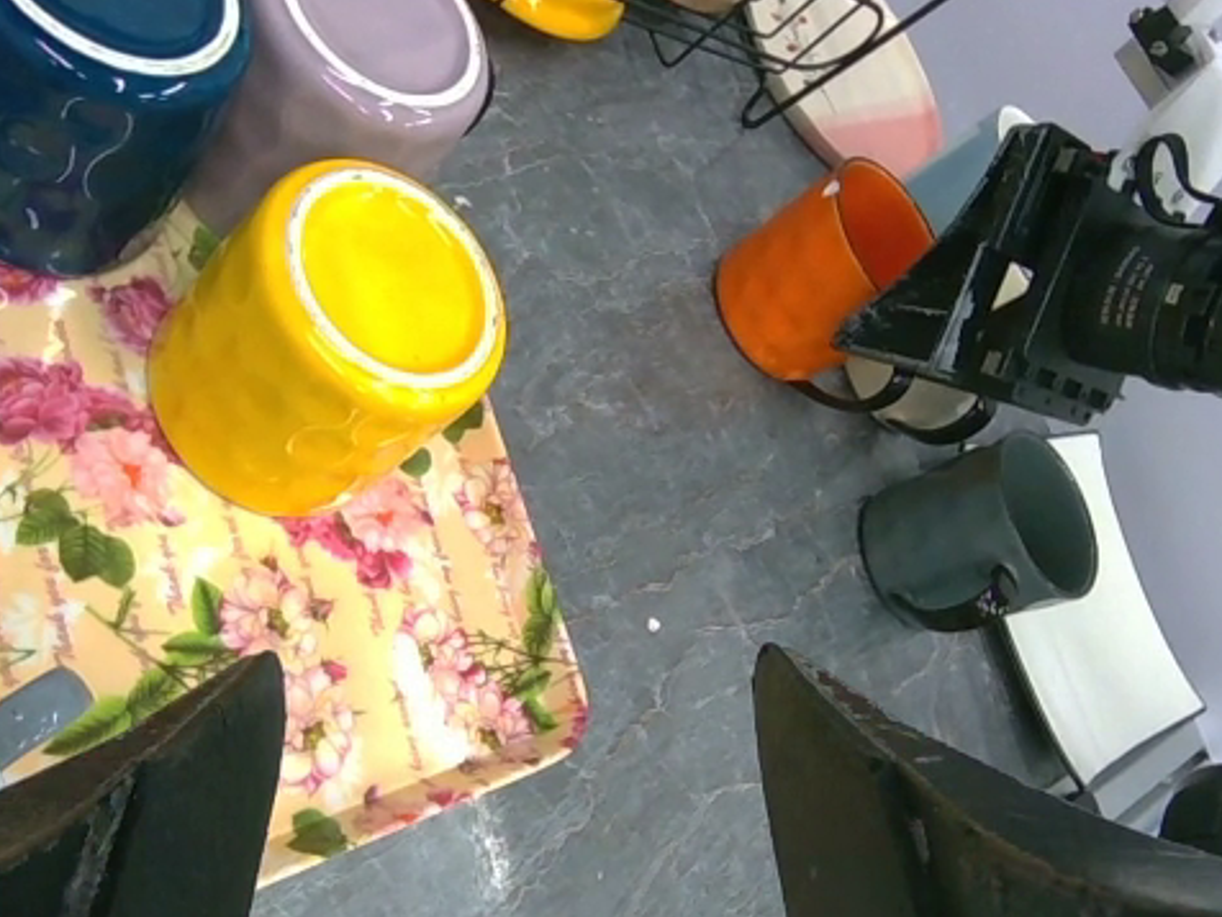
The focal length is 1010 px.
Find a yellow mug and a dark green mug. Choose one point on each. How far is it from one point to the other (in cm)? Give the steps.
Yellow mug: pixel (337, 335), depth ≈ 26.7 cm
Dark green mug: pixel (974, 540), depth ≈ 48.9 cm
Difference across the image ≈ 27.3 cm
Depth difference = 48.9 - 26.7 = 22.2 cm
Distance = sqrt(difference across the image^2 + depth difference^2) = sqrt(27.3^2 + 22.2^2) = 35.2 cm
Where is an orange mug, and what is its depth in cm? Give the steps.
Location: (768, 265)
Edge pixels: (735, 345), (915, 204)
Size in pixels = sqrt((915 - 735)^2 + (345 - 204)^2) = 229 px
Physical size ≈ 11.6 cm
Distance from the camera = focal length * physical size / size in pixels = 1010 * 11.6 / 229 = 51.2 cm
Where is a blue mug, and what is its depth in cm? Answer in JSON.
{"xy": [50, 73], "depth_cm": 24.4}
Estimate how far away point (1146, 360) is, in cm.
36.7
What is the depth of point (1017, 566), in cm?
47.5
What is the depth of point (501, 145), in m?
0.47
